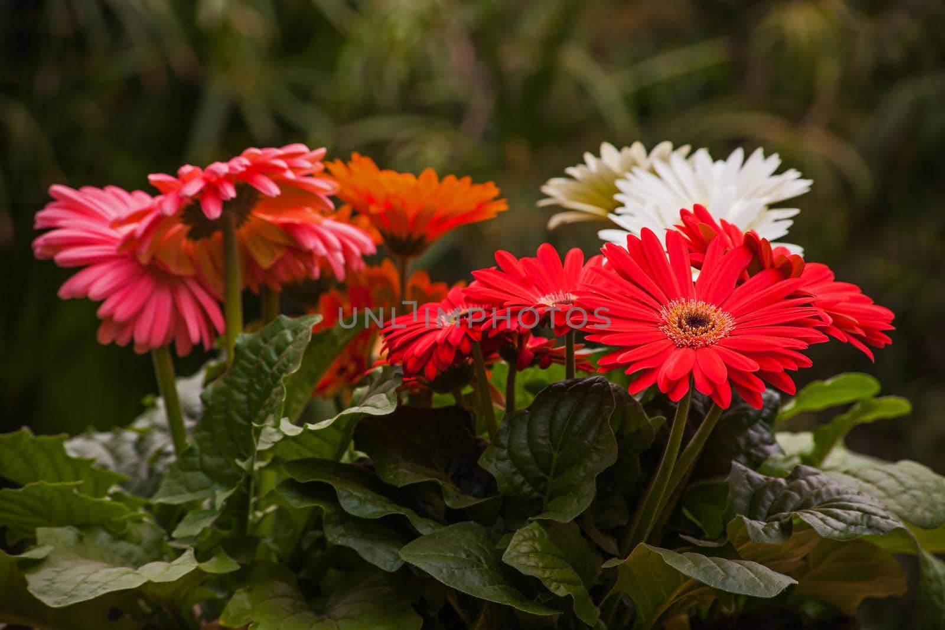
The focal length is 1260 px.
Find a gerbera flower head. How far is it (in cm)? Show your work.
Location: (699, 319)
Endpoints: (579, 289), (823, 340)
Size in the image = sqrt((823 - 579)^2 + (340 - 289)^2) = 249 px
Physical size: about 8.5 cm
Distance = focal length * physical size / size in the image = 1260 * 8.5 / 249 = 43.0 cm
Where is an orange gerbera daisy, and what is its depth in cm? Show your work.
Location: (413, 202)
Endpoints: (339, 189), (505, 208)
Size in the image = sqrt((505 - 339)^2 + (208 - 189)^2) = 167 px
Physical size: about 7.0 cm
Distance = focal length * physical size / size in the image = 1260 * 7.0 / 167 = 52.8 cm
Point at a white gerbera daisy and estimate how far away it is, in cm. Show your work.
Location: (710, 190)
Endpoints: (615, 198), (810, 186)
Size in the image = sqrt((810 - 615)^2 + (198 - 186)^2) = 195 px
Physical size: about 7.9 cm
Distance = focal length * physical size / size in the image = 1260 * 7.9 / 195 = 51.0 cm
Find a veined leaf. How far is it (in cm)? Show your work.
Location: (101, 567)
Endpoints: (23, 571), (235, 565)
Size in the image = sqrt((235 - 23)^2 + (571 - 565)^2) = 212 px
Physical size: about 7.9 cm
Distance = focal length * physical size / size in the image = 1260 * 7.9 / 212 = 47.0 cm
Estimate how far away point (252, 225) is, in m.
0.527
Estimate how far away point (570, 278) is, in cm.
47.7
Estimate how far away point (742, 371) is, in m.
0.415
